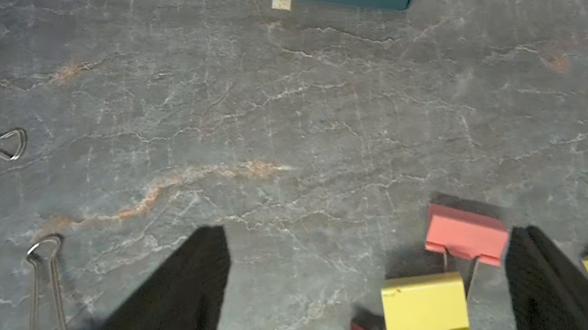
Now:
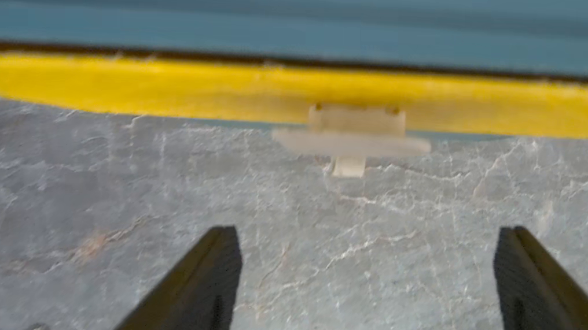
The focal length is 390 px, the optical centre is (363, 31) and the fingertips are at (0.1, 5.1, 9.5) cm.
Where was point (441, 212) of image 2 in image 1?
[370, 69]
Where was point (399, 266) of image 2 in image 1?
[327, 109]
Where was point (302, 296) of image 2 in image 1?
[240, 125]
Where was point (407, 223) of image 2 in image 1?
[338, 75]
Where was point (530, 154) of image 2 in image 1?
[457, 27]
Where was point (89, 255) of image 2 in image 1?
[64, 79]
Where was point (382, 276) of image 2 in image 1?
[312, 115]
